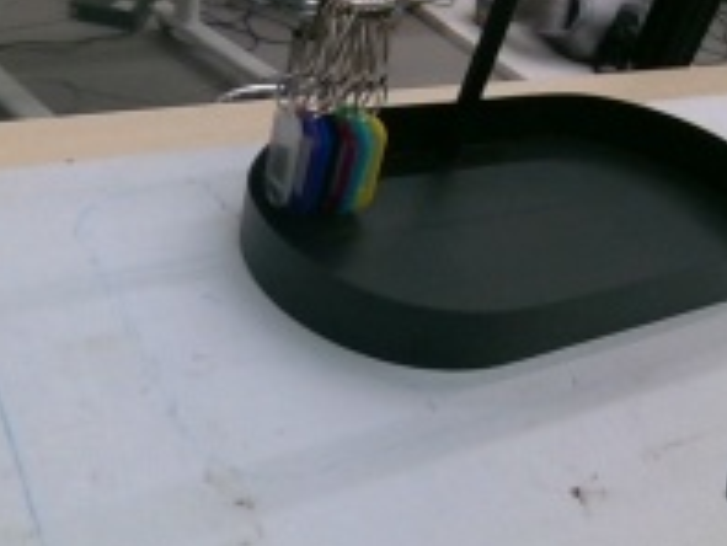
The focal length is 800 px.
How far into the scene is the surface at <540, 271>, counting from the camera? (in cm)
38.4 centimeters
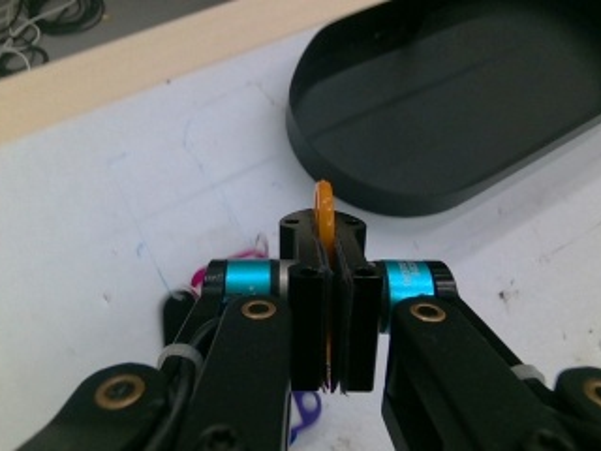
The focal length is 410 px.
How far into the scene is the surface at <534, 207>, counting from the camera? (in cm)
27.7 centimeters
